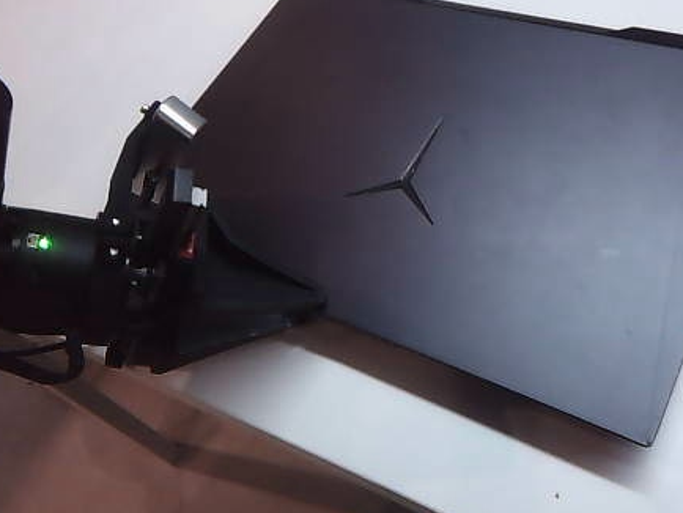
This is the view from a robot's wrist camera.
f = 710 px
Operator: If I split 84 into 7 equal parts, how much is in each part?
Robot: Each part is 12, because 84 divided by 7 is 12.
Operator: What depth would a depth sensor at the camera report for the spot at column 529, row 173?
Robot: Approx. 0.406 m
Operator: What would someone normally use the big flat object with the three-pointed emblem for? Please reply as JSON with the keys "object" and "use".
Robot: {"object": "laptop", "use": "computing tasks such as typing, browsing the web, running programs or playing games"}
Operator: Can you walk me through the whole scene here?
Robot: A closed dark grey laptop with a three-pointed emblem on its lid rests on a white surface. A black mechanical gripper reaches in from the left, with a small green light glowing on it and a cable below. Beyond the edge of the white surface, a brownish area is visible at the lower left.
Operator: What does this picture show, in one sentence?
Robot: It shows a black gripper with a green light next to a closed dark laptop on a white surface.
